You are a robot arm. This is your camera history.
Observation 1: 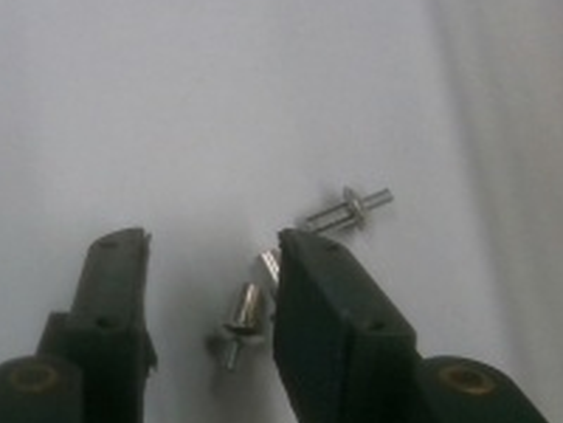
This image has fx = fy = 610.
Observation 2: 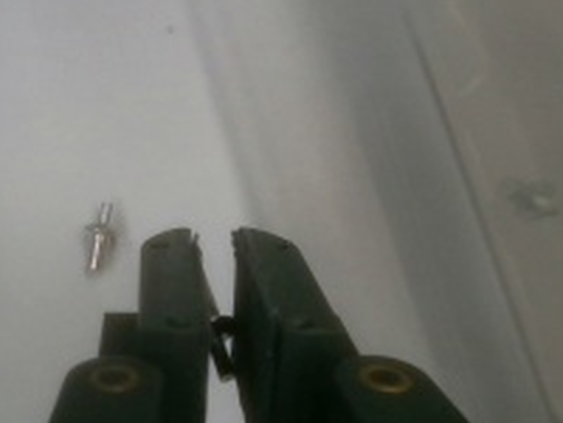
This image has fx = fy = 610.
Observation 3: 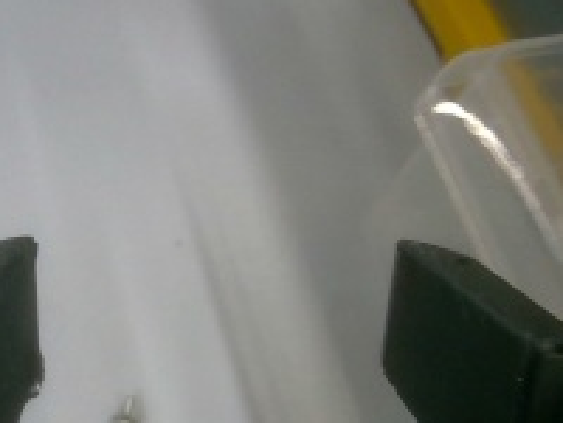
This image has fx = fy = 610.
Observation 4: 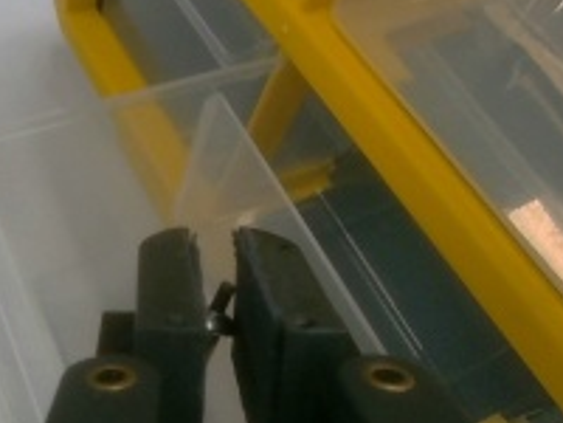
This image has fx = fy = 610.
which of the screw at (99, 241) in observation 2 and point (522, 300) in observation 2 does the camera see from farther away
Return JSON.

{"estimate": "point (522, 300) in observation 2"}

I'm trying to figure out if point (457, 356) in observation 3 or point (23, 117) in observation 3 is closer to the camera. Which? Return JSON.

{"estimate": "point (457, 356) in observation 3"}

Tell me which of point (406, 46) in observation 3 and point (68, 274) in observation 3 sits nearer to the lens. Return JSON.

{"estimate": "point (68, 274) in observation 3"}

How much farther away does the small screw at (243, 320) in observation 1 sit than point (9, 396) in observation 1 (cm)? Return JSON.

{"estimate_cm": 5.9}

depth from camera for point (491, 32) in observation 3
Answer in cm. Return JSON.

{"estimate_cm": 26.0}

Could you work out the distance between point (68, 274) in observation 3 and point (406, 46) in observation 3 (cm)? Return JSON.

{"estimate_cm": 17.5}

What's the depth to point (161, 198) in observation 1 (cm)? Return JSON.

{"estimate_cm": 12.2}

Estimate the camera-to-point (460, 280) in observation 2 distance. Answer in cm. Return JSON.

{"estimate_cm": 17.2}

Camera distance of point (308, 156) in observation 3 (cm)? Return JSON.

{"estimate_cm": 24.2}

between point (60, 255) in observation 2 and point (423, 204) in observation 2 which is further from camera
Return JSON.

{"estimate": "point (423, 204) in observation 2"}

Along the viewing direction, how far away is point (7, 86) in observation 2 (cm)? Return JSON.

{"estimate_cm": 15.7}

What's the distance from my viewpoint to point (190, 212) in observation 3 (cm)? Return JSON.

{"estimate_cm": 21.8}

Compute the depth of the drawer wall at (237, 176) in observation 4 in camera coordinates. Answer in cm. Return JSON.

{"estimate_cm": 17.3}

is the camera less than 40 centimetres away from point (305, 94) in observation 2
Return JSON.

{"estimate": true}

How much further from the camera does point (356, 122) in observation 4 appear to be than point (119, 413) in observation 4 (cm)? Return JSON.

{"estimate_cm": 10.0}

